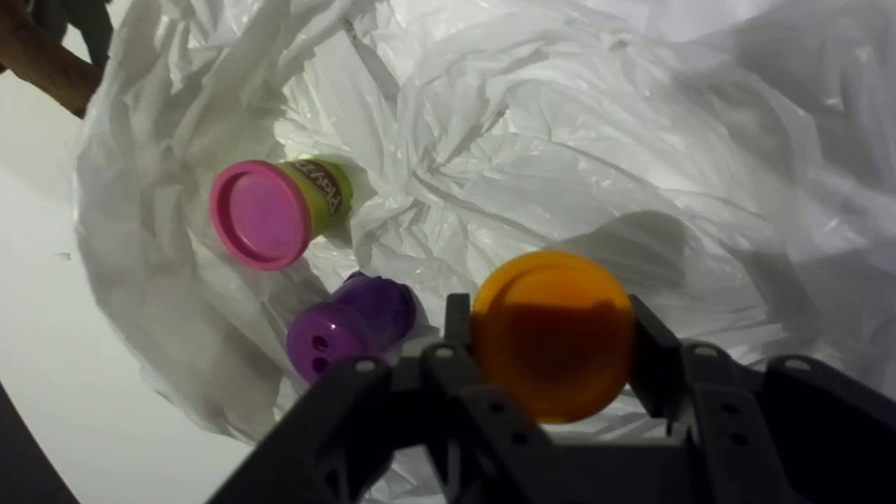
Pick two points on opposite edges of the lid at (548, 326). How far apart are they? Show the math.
Actual size ≈ 5.0 cm
Endpoints: (490, 276), (621, 389)
Size in pixels = sqrt((621 - 490)^2 + (389 - 276)^2) = 173 px
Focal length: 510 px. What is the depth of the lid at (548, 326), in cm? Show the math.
Distance from the camera = focal length * actual size / size in pixels = 510 * 5.0 / 173 = 14.7 cm
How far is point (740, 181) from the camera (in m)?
0.199
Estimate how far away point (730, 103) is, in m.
0.185
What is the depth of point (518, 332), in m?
0.152
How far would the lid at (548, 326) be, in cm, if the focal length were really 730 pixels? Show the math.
Distance from the camera = focal length * actual size / size in pixels = 730 * 5.0 / 173 = 21.1 cm
